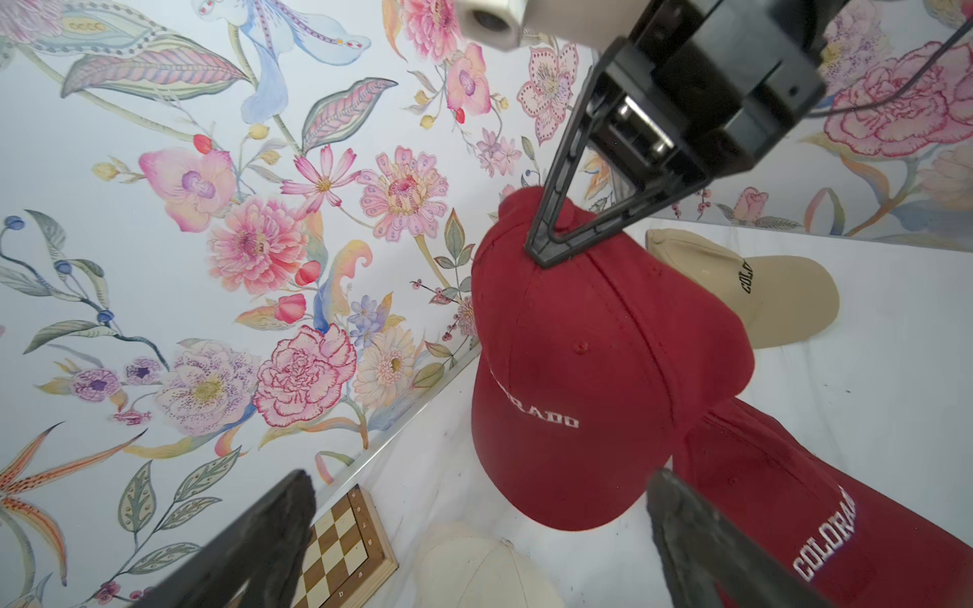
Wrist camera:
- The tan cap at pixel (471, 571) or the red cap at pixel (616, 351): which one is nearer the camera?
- the red cap
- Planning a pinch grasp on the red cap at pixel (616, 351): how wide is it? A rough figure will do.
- 0.14 m
